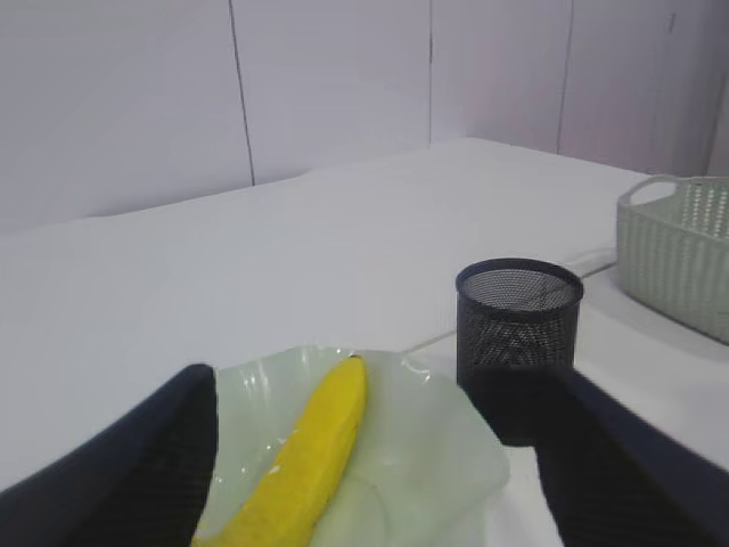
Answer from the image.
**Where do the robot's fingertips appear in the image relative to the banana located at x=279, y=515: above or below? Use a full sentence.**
In the image, the robot's fingertips are above the banana located at x=279, y=515.

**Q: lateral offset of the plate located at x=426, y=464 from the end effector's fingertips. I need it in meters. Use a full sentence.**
The horizontal offset in the image from the tool tip to the plate located at x=426, y=464 is 0.034 meters right.

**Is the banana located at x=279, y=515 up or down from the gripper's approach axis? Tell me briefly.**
Move the gripper down.

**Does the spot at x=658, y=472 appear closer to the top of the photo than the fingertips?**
No.

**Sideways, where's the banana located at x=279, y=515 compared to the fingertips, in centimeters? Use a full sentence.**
Measured left/right from the fingertips, the banana located at x=279, y=515 sits 4.8 centimeters left.

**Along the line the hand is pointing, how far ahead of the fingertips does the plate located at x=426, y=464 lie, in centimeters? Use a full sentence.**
For the fingertips to be even with the plate located at x=426, y=464, the arm must advance 17.9 centimeters.

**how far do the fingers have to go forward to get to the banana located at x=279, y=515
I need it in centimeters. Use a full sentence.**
The banana located at x=279, y=515 lies ahead of the gripper tips, along the gripper axis, by 12.4 centimeters.

